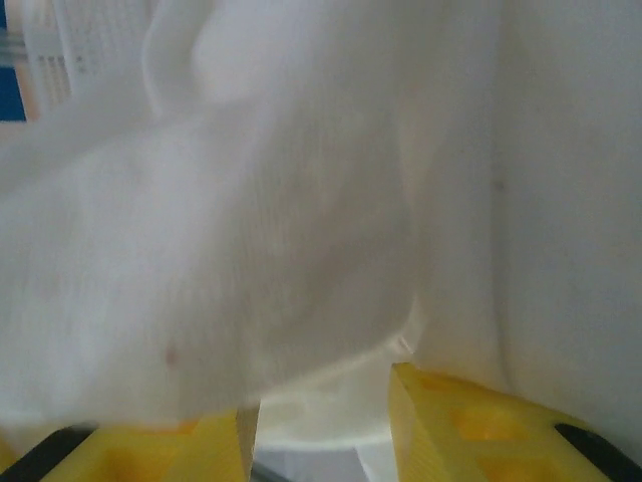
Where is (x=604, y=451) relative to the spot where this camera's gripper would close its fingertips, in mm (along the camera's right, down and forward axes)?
(41, -3, -36)

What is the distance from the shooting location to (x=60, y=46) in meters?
0.653

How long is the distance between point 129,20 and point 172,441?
516mm

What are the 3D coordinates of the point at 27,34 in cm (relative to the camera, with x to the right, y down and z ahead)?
(-47.0, -33.3, 63.0)

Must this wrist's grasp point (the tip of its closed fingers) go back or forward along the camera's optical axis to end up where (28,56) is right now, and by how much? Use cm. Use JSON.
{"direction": "forward", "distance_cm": 56.2}

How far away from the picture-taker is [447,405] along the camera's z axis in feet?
0.235

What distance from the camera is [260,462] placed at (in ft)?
1.454

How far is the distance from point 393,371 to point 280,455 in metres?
0.371

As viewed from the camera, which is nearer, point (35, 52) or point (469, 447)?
point (469, 447)

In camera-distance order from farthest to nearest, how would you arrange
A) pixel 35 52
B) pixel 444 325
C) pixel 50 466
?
pixel 35 52, pixel 444 325, pixel 50 466

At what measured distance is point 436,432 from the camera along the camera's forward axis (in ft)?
0.205

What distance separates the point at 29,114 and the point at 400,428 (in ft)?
2.658

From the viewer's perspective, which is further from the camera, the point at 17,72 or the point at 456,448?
the point at 17,72

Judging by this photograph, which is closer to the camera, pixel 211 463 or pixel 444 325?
pixel 211 463

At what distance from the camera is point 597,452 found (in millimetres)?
57

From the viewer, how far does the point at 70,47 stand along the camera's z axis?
63.2 centimetres

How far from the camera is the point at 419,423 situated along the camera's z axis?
0.065 meters

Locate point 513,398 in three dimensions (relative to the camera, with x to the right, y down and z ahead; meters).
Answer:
(0.037, 0.030, 0.074)

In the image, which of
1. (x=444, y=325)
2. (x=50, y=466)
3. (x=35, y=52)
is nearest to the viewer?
(x=50, y=466)

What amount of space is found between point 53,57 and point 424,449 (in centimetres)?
82.6

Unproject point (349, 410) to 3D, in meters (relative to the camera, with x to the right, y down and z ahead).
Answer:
(0.008, 0.045, 0.105)

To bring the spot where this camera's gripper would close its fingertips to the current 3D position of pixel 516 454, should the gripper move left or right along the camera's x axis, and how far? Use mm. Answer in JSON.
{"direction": "right", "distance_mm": 28}

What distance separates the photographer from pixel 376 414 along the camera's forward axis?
103mm

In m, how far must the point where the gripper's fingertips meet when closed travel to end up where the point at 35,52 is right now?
0.799

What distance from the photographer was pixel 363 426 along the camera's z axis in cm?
10.5
